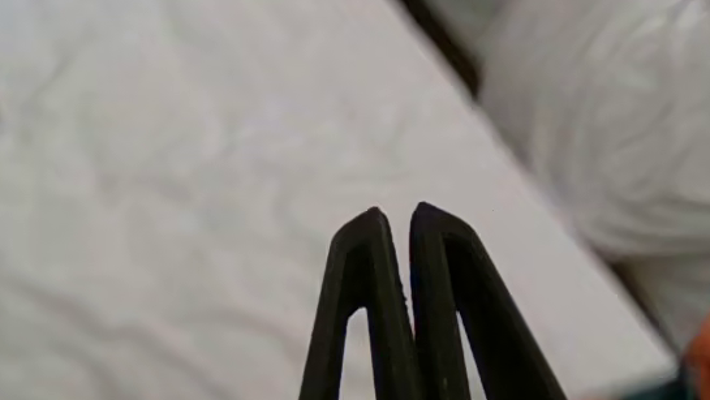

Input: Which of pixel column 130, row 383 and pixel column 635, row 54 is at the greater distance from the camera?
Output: pixel column 635, row 54
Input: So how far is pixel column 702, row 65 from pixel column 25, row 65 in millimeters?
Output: 947 mm
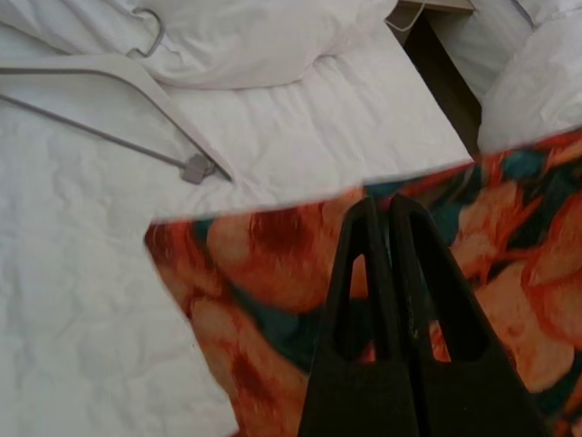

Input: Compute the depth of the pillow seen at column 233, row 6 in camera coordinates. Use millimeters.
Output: 861 mm
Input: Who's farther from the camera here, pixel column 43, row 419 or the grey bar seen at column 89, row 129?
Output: the grey bar seen at column 89, row 129
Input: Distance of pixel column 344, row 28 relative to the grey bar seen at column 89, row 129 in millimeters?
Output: 536 mm
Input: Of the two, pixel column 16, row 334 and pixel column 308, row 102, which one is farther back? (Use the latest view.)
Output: pixel column 308, row 102
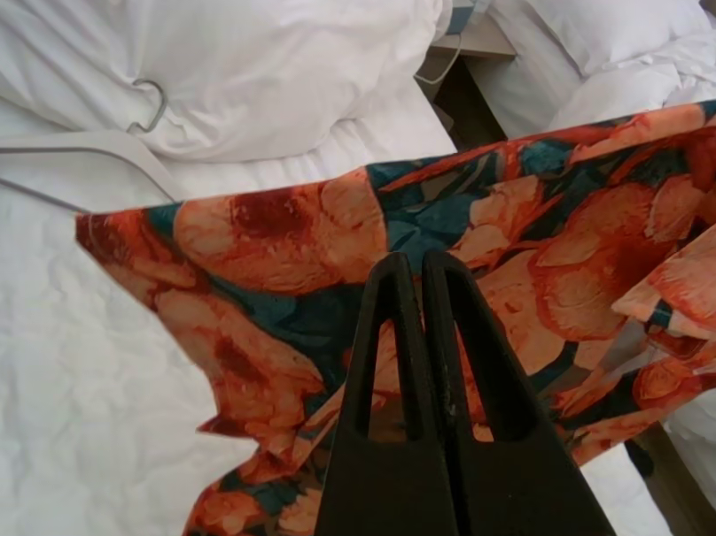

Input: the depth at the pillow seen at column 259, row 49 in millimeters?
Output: 911 mm
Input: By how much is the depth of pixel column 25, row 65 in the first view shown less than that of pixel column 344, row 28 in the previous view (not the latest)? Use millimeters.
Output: 335 mm
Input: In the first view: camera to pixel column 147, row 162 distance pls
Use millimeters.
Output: 653 mm
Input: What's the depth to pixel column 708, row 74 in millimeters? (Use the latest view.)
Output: 1582 mm
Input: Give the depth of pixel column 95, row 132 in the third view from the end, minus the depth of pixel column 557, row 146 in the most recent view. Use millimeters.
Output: 486 mm
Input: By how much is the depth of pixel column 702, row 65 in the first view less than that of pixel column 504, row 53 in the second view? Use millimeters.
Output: 254 mm
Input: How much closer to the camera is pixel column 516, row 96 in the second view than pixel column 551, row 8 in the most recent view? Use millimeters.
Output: 239 mm
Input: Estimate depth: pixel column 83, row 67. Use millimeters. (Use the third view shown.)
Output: 864 mm
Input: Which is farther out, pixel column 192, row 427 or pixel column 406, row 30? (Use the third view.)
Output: pixel column 406, row 30
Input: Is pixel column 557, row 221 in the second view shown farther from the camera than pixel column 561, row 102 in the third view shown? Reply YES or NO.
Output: NO
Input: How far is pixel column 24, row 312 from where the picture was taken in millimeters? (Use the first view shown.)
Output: 505 mm
